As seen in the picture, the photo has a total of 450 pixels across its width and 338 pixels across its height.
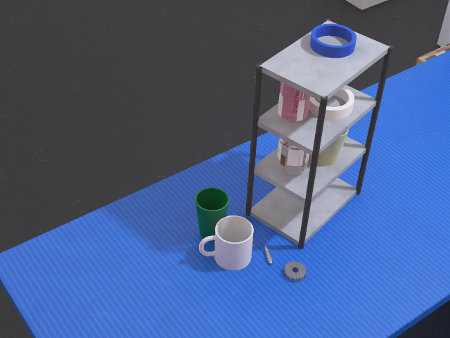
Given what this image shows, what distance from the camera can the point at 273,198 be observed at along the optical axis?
1.647 metres

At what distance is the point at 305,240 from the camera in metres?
1.556

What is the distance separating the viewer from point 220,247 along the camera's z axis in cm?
146.5

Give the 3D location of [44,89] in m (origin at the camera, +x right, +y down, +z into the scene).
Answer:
(-0.816, -0.358, 3.130)

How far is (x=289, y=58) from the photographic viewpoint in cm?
136.7

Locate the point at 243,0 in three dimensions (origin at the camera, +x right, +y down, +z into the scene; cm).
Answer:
(10.2, -92.4, 379.4)

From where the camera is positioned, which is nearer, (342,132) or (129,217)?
(342,132)

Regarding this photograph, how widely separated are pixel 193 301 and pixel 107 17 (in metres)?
2.490

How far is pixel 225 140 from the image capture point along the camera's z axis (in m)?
2.905

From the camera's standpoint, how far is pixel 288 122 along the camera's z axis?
1431 mm

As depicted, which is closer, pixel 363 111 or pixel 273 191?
pixel 363 111

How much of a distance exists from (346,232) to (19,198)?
58.00 inches

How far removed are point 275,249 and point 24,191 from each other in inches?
55.57

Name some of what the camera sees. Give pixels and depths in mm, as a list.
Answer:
- cup (211, 203): 1554 mm
- gear (296, 267): 1496 mm

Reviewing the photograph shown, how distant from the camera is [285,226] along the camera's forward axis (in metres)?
1.582

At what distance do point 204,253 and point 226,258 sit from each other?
5.0cm

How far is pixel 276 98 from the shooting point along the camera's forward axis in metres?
3.137
